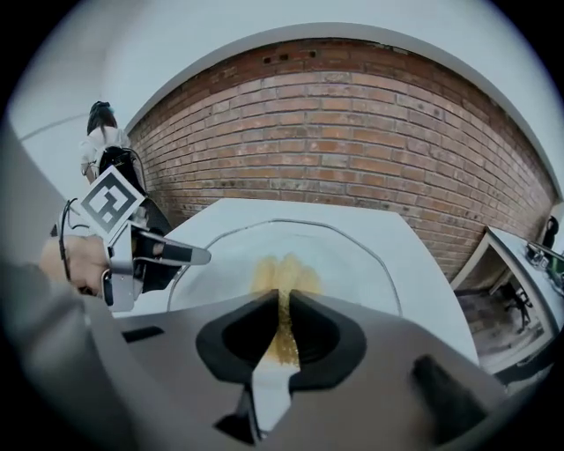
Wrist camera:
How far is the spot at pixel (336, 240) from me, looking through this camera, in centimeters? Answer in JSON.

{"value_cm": 33.7}

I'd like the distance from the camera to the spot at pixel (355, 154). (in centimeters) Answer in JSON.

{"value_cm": 47.5}

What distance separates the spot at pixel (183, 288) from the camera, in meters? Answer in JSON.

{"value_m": 0.220}

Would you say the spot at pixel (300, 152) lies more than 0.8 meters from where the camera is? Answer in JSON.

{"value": false}

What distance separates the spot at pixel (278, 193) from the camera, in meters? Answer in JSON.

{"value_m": 0.670}

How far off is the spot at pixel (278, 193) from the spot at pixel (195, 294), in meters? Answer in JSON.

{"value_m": 0.565}

